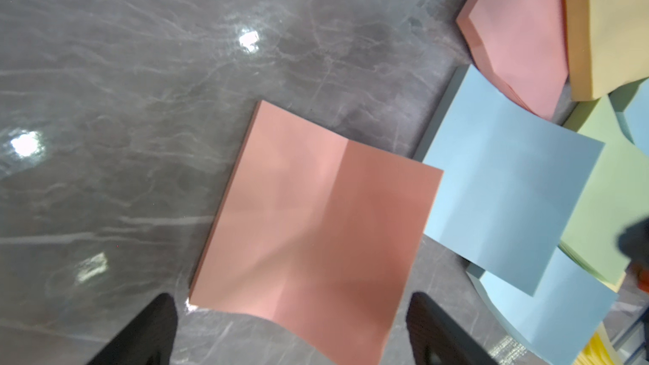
Confirm or deny: the curled top page at <516, 164> is wider than 10 cm. Reply YES or NO. NO
Determine the physical width of the curled pink page at <312, 244>. (in centimeters) Leave out the unit. 7.2
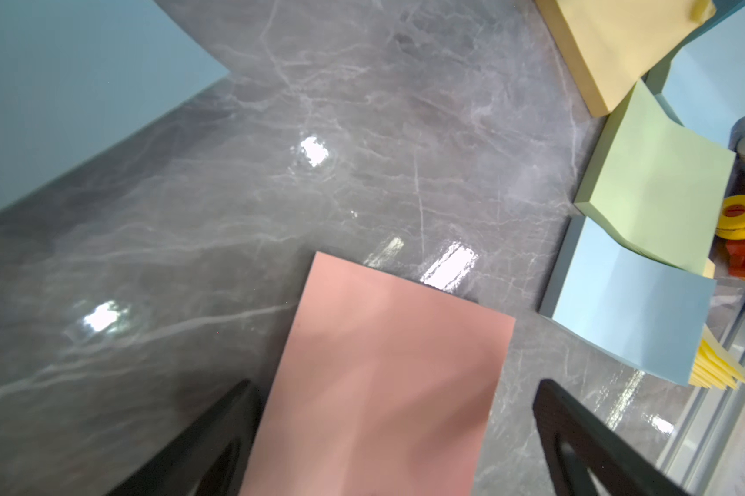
Confirm or deny: the green page at <655, 180> is wider than 4 cm. Reply YES or NO. YES
Determine the physical width of the blue page at <635, 305>. (in centimeters) Leave out the unit. 5.3
